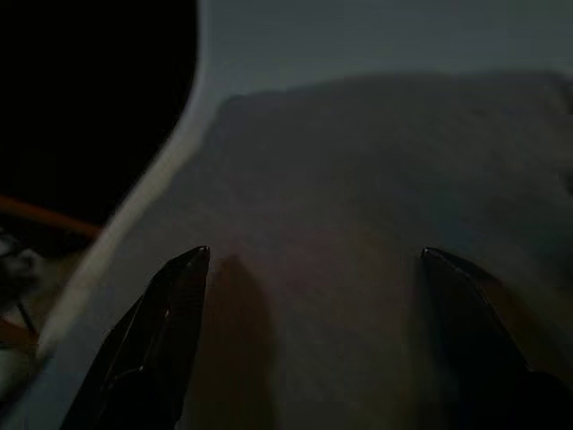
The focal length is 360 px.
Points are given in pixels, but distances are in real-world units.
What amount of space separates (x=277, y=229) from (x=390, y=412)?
67mm

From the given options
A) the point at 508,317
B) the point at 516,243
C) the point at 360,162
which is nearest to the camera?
the point at 508,317

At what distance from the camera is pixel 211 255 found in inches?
5.30

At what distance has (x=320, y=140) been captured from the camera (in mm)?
163

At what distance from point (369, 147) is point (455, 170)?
33 mm

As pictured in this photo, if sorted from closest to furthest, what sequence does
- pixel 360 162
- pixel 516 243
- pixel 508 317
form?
1. pixel 508 317
2. pixel 516 243
3. pixel 360 162

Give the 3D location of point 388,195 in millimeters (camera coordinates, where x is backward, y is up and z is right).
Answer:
(-123, 5, 34)

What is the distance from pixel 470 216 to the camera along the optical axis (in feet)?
0.361

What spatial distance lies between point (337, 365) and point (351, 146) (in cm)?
8.6

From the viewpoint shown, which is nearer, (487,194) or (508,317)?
(508,317)

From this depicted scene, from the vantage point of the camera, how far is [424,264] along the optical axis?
0.354 ft

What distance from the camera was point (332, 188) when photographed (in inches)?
5.29

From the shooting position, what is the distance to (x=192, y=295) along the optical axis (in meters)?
0.089

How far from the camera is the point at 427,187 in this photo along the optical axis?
0.121 metres

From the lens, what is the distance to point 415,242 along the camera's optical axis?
0.112 m

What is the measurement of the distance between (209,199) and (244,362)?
77 millimetres

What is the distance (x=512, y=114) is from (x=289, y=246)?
0.091m

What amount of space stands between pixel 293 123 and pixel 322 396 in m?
0.123

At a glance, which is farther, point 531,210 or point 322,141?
point 322,141

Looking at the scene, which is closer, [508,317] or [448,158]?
[508,317]

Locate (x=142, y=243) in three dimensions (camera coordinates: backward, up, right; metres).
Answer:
(-0.149, -0.013, -0.059)

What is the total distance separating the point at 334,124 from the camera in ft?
0.546

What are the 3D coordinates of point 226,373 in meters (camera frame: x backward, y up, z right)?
(-0.097, -0.044, -0.016)
